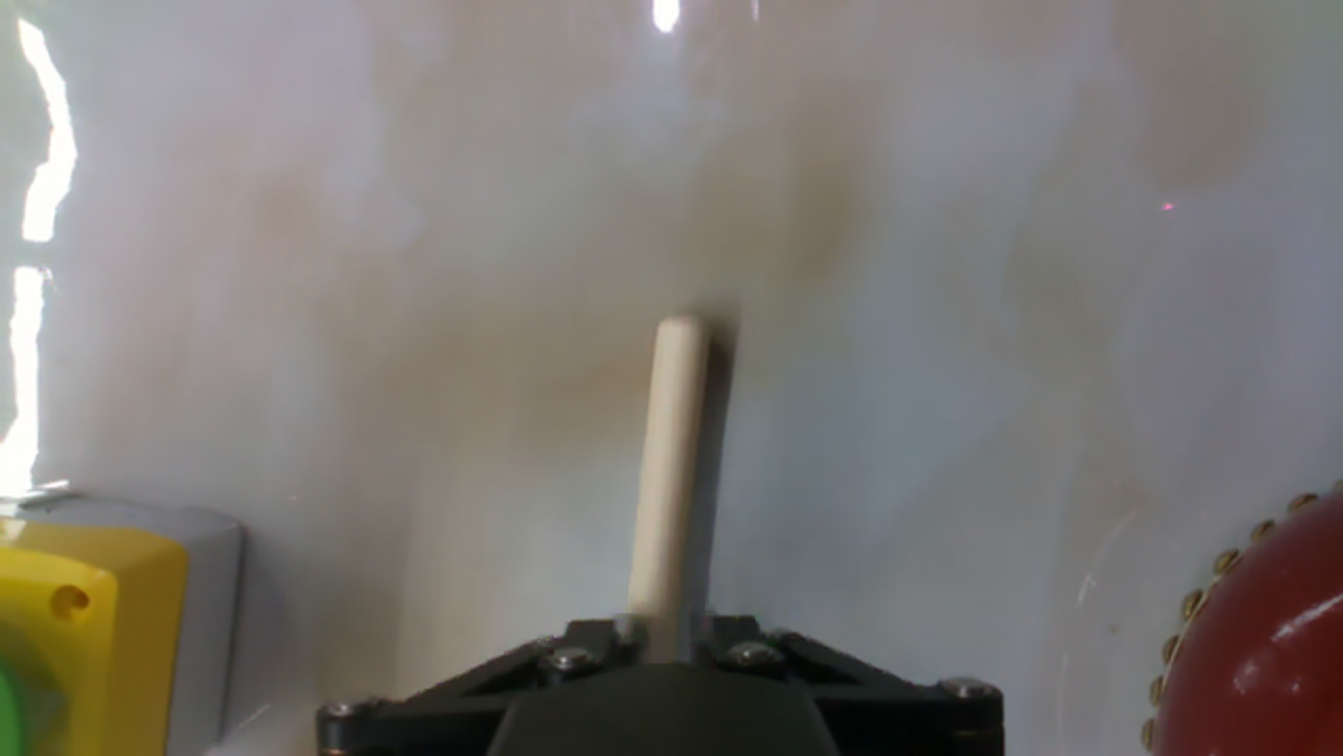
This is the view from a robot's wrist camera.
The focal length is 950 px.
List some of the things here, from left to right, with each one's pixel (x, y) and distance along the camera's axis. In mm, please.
- yellow push button box: [116, 618], 218 mm
- red round cushioned stool: [1255, 668], 234 mm

